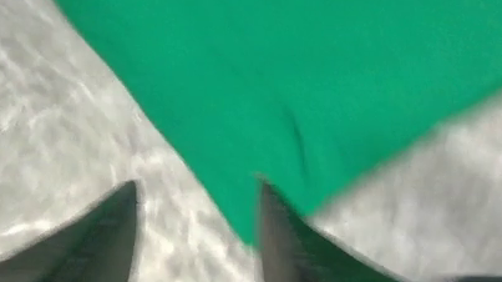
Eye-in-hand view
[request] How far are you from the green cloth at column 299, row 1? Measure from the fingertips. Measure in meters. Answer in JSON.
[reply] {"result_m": 0.138}
